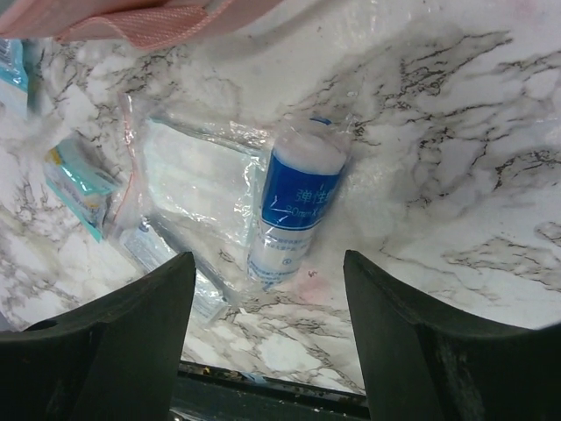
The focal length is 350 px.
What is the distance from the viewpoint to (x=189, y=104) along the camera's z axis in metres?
0.21

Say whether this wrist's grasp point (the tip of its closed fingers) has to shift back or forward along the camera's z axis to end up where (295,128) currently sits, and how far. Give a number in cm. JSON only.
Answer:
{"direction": "forward", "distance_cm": 1.9}

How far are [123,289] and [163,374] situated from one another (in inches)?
1.21

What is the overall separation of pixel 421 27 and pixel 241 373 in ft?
1.04

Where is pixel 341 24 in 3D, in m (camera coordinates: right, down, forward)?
(0.025, -0.082, 0.148)

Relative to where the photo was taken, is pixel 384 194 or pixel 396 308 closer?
pixel 396 308

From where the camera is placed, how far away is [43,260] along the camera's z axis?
1.392 ft

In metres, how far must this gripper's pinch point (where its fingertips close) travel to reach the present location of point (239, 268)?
0.11

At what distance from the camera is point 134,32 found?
0.13 meters

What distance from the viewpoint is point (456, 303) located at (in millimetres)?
182

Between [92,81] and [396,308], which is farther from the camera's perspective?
[92,81]

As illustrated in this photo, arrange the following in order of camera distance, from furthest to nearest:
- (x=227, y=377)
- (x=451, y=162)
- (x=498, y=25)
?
(x=227, y=377) > (x=451, y=162) > (x=498, y=25)

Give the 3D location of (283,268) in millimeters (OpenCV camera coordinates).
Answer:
(0, 31, 192)

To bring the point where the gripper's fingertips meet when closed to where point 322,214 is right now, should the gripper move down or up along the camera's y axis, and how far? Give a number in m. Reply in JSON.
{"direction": "up", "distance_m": 0.019}

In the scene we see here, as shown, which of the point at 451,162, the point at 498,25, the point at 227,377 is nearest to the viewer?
the point at 498,25

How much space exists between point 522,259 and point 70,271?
43.7 centimetres

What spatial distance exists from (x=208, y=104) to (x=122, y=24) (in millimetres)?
75

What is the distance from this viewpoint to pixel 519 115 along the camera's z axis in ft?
0.43

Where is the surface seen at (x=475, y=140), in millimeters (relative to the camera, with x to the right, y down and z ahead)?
(81, -30, 144)

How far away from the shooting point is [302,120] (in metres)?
0.18

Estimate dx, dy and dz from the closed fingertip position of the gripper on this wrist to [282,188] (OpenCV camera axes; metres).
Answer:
(0.006, -0.031, 0.015)

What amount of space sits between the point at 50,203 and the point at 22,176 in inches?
1.68

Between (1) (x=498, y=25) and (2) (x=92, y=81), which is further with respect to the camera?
(2) (x=92, y=81)

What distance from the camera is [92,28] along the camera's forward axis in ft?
0.45

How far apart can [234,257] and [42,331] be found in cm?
18.2

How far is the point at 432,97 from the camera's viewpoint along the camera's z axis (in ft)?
0.47

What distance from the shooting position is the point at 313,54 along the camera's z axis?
0.523 feet
